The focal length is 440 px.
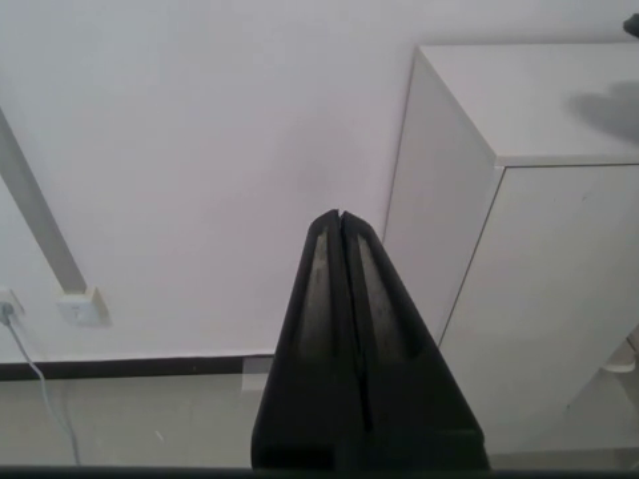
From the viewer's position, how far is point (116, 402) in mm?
956

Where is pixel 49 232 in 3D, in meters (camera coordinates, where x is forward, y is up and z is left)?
(0.678, 0.012, 0.431)

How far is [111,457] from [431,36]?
0.964m

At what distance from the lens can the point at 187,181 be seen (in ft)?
2.141

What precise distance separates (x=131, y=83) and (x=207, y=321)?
19.70 inches

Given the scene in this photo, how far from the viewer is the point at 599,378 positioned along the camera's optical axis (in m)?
0.898

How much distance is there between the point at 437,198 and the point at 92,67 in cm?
44.5

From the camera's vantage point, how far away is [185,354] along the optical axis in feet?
3.145

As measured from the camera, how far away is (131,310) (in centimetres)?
84.4

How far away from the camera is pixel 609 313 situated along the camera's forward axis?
49.9 centimetres

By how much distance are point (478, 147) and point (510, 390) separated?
39.7 cm

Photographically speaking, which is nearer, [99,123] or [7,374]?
[99,123]

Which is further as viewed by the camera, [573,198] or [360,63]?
[360,63]

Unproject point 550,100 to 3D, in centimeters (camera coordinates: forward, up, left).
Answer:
(41.3, 13.0, -21.5)

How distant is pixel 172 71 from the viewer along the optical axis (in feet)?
1.779

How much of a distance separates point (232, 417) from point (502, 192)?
80.6 cm

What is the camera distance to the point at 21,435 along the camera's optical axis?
899 mm

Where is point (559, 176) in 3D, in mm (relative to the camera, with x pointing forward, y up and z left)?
(349, 50, -189)

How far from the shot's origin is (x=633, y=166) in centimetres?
35.1

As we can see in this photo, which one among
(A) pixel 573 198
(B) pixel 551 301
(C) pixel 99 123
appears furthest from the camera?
(C) pixel 99 123

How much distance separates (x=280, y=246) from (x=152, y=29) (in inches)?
15.06

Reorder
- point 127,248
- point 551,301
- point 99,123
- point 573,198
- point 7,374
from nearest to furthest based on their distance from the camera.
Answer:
point 573,198 → point 551,301 → point 99,123 → point 127,248 → point 7,374

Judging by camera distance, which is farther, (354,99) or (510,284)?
(354,99)
